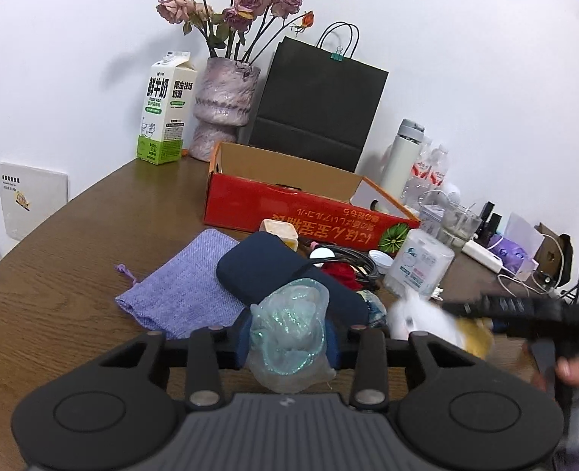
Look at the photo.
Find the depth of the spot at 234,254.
That's 10.1 in.
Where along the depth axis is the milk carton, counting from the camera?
Close to 18.0 in.
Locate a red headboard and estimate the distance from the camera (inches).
I can't tell, because I don't see any red headboard.
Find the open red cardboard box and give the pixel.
310,216
